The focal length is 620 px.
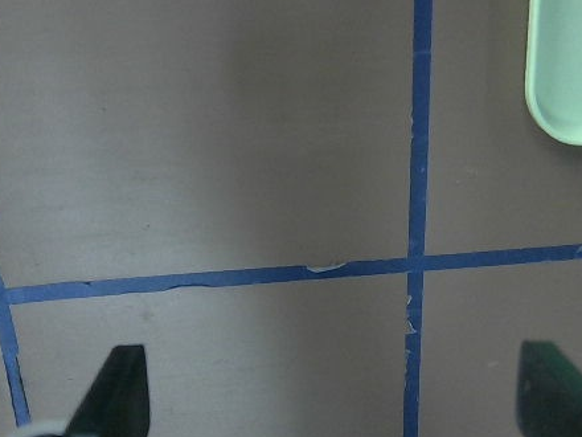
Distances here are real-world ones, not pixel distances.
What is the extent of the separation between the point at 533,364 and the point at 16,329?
305 mm

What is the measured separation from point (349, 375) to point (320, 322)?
4.2 centimetres

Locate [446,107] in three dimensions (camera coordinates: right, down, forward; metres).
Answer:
(0.084, -0.060, 0.335)

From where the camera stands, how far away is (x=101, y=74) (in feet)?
1.025

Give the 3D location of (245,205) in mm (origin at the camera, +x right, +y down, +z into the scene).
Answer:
(-25, -7, 343)

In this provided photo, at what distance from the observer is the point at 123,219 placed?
33.9 cm

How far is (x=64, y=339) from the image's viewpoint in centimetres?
35.9

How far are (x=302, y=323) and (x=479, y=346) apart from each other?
11.3 cm

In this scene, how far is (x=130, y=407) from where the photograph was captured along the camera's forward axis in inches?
5.09

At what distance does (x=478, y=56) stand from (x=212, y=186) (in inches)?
6.21

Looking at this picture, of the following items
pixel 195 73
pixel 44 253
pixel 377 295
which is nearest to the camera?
pixel 195 73

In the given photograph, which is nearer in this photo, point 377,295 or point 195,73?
point 195,73

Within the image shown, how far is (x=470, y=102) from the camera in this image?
33.5 cm

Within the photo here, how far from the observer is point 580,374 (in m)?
0.127

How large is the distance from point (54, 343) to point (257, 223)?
0.453 ft

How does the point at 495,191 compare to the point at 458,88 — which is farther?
the point at 495,191

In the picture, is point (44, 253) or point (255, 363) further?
point (255, 363)

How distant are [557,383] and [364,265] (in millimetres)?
238

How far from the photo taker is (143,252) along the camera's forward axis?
0.346 meters

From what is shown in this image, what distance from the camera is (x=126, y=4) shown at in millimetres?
302

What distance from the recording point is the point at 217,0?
0.306 meters

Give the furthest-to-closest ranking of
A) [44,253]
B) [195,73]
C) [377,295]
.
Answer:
[377,295] > [44,253] > [195,73]

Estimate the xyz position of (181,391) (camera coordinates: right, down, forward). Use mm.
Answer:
(-66, 105, 377)
